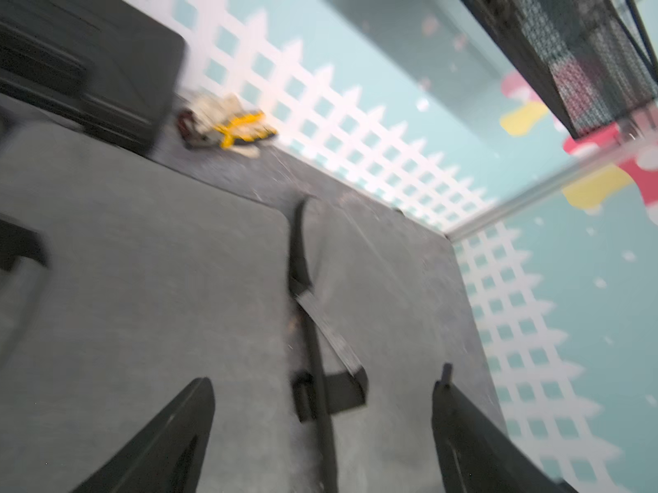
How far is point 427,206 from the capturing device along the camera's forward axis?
29.60 inches

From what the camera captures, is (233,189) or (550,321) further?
(550,321)

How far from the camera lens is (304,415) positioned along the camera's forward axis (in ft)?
1.08

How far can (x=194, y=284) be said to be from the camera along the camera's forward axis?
285 mm

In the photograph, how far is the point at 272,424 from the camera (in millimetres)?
279

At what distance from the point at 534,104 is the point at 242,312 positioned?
0.62 m

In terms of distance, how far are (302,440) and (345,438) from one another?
51mm

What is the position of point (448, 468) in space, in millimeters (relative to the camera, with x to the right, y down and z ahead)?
(37, 64, 88)

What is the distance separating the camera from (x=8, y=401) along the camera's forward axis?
0.17m

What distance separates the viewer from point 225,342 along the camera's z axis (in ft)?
0.92

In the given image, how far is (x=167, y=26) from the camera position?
0.39 meters

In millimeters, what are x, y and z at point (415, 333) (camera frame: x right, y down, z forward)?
(146, 139, 480)

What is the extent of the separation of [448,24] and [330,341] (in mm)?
470

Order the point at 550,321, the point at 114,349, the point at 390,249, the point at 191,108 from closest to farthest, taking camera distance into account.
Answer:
the point at 114,349 < the point at 191,108 < the point at 390,249 < the point at 550,321

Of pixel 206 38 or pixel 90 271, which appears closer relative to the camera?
pixel 90 271

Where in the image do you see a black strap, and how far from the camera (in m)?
(331, 393), 0.328 m

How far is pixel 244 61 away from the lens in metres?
0.44

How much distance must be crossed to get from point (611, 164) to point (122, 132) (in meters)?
0.89
